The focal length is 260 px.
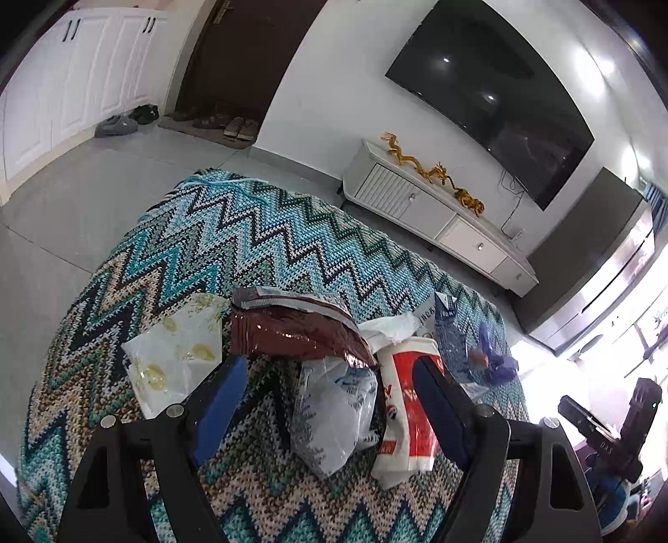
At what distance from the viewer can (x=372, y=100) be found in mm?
1112

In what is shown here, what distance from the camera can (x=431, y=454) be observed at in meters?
0.145

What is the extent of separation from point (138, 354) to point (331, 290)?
0.620 ft

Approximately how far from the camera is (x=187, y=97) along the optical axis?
4.719 feet

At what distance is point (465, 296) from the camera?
395 millimetres

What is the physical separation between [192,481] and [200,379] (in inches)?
3.63

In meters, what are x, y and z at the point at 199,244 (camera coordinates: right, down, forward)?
(-0.121, -0.043, 0.214)

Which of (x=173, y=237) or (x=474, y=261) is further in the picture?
(x=474, y=261)

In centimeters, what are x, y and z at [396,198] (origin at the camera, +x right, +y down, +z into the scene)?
(35.6, -49.6, 128.3)

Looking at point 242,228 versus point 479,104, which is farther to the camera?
point 479,104

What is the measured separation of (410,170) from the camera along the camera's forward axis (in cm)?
123.6

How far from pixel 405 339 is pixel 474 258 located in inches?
65.03

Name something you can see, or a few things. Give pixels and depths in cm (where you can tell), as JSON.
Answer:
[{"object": "blue-white carton", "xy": [449, 334], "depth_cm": 23.6}, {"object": "white-and-yellow wrapper", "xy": [175, 351], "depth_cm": 11.9}, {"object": "red-and-white packet", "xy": [407, 409], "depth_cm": 16.6}, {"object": "zigzag-blanket table", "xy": [251, 242], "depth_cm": 24.8}, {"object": "clear plastic bag", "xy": [334, 414]}, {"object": "brown wrapper", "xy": [292, 330]}]

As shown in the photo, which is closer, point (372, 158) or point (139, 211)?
point (139, 211)

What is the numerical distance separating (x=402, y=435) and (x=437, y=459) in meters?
0.079

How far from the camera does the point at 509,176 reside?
4.409ft

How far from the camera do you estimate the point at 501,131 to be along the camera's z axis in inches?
43.10

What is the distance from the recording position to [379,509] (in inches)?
5.34
